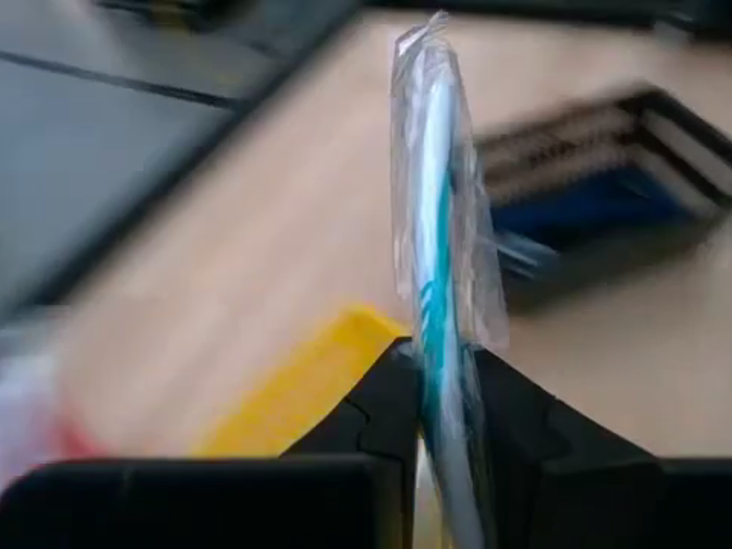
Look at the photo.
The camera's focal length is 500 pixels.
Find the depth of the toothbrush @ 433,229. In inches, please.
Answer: approx. 4.1 inches
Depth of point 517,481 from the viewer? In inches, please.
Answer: approx. 2.5 inches
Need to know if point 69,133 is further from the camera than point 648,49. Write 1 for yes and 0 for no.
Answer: 1
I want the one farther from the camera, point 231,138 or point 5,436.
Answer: point 231,138
